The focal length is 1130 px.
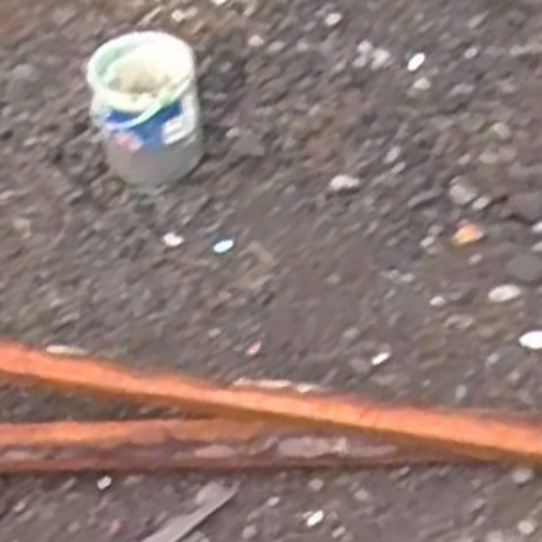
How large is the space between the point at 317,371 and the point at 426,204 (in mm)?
349

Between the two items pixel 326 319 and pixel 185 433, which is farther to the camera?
pixel 326 319

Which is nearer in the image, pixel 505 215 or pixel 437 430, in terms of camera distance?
pixel 437 430

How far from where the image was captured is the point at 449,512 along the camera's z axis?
148.0cm

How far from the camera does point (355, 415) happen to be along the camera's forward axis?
1526 mm

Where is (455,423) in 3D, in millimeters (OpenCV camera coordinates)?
(237, 196, 1499)

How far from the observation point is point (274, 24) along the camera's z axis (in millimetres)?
2080

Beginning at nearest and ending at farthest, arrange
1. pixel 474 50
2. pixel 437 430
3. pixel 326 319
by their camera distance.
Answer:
pixel 437 430 < pixel 326 319 < pixel 474 50

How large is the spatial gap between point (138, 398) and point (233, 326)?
0.211m

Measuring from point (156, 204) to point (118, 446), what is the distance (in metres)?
0.463

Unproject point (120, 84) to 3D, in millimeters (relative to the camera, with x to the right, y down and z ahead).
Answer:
(-252, -312, 1880)

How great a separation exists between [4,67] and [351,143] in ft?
2.235

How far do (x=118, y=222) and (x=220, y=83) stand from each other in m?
0.340

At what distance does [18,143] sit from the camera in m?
2.005

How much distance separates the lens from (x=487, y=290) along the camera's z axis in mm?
1696

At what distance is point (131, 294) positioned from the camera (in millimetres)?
1779

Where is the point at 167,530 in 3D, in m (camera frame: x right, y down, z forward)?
(-0.138, 0.344, 1.505)

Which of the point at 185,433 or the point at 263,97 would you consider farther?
the point at 263,97

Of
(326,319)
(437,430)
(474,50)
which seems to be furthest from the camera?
(474,50)

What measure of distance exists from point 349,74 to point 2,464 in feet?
3.046

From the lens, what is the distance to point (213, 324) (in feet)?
5.677

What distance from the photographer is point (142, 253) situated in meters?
1.825

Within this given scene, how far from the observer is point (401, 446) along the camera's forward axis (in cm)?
151.7
